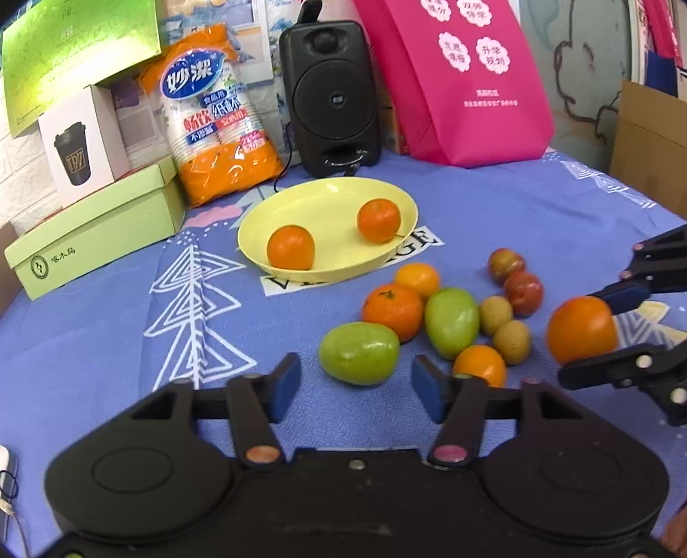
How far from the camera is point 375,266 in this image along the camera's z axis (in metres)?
0.271

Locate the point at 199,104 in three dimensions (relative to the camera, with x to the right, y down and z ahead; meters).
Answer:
(-0.214, -0.246, 0.352)

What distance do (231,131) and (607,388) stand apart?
0.494 metres

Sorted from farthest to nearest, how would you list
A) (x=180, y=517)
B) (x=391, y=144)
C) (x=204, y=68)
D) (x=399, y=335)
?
1. (x=391, y=144)
2. (x=204, y=68)
3. (x=399, y=335)
4. (x=180, y=517)

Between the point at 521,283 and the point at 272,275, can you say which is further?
the point at 272,275

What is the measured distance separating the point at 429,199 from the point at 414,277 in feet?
0.550

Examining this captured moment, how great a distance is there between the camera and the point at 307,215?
1.162ft

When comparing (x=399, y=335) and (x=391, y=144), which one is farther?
(x=391, y=144)

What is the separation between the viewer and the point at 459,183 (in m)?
0.387

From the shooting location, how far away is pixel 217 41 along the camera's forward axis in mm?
352

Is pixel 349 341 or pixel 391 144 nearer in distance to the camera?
pixel 349 341

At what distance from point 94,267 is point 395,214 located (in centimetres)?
38.3

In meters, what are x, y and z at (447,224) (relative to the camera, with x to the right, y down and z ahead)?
(0.095, -0.060, 0.318)

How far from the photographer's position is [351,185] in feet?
1.241

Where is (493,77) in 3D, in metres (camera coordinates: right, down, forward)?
(0.229, -0.338, 0.411)

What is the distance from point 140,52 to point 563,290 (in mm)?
547

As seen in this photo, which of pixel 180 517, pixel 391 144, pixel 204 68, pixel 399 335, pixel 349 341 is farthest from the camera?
pixel 391 144

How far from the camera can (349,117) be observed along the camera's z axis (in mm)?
402

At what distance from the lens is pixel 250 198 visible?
0.409 metres

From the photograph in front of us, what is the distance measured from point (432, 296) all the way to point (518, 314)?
0.223ft

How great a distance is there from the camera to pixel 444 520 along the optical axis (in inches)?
1.56

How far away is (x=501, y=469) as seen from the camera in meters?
0.050

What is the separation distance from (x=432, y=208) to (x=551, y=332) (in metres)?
0.228
